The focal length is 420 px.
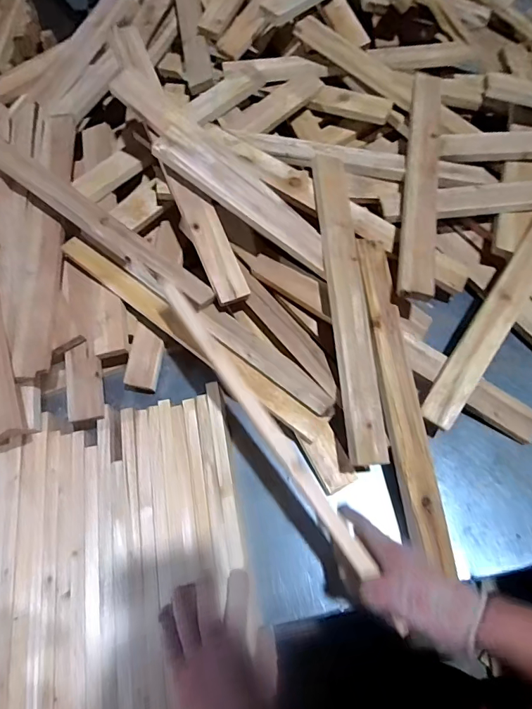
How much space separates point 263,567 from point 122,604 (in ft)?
0.619

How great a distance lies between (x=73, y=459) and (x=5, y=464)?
104mm

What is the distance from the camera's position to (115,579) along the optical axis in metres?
0.550

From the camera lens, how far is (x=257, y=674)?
0.477 metres

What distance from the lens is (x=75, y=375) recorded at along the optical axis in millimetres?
655

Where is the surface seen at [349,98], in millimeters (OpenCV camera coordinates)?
(170, -522, 855)

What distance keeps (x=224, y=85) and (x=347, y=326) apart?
0.555 metres

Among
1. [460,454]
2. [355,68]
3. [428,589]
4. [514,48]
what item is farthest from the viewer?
[514,48]

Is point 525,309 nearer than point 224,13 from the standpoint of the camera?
Yes

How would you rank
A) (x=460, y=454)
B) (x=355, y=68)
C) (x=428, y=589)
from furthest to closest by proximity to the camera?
(x=355, y=68) → (x=460, y=454) → (x=428, y=589)

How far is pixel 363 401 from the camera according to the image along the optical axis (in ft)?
1.924

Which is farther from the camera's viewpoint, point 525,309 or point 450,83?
point 450,83

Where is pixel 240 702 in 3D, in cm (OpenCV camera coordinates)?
(-2.8, 37.9, 45.8)

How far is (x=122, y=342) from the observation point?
67.1 centimetres

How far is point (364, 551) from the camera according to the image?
47.2cm

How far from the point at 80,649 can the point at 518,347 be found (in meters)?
0.775

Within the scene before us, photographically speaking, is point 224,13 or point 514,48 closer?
point 224,13

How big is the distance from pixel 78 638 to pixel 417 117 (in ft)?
3.202

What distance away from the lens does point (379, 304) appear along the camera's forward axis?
645 millimetres

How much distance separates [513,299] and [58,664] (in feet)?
2.652

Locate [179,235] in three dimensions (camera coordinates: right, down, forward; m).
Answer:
(-0.156, -0.213, 0.755)

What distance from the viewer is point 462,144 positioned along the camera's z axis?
0.800 meters

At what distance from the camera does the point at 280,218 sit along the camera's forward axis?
66.8 cm
